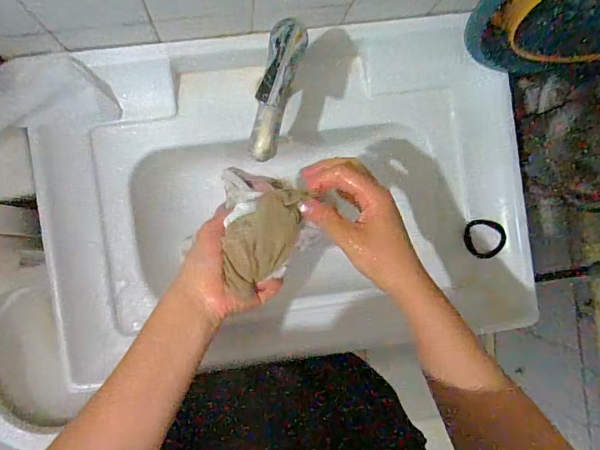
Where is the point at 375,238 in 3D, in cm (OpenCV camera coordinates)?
(6.1, 1.2, 35.2)

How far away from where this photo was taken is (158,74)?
0.505m

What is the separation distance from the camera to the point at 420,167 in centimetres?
59.0

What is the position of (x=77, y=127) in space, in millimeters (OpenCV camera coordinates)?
(-271, -118, 493)

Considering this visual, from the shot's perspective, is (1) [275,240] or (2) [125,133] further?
(2) [125,133]

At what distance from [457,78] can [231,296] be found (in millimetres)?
407

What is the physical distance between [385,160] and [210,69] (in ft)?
0.885

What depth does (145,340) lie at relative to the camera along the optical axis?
0.328m

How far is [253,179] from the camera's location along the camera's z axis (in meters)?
0.613

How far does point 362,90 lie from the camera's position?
22.23 inches

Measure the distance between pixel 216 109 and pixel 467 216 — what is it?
36.2 cm

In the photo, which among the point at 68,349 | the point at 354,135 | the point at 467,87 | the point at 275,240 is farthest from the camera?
the point at 354,135

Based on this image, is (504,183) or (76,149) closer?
(76,149)

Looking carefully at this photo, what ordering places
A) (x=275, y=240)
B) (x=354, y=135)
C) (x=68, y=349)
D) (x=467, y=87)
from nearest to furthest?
(x=275, y=240) → (x=68, y=349) → (x=467, y=87) → (x=354, y=135)

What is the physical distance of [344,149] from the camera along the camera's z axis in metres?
0.629

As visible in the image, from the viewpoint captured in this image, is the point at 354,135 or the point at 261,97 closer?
the point at 261,97

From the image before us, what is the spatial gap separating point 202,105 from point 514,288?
1.537 feet

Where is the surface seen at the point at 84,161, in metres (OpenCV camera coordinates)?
(-0.266, -0.079, 0.502)

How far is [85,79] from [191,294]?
0.313m

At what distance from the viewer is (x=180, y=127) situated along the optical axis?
539mm

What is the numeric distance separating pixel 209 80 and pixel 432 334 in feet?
1.328

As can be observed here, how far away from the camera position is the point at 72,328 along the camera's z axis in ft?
1.608

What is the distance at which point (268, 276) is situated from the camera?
351 mm
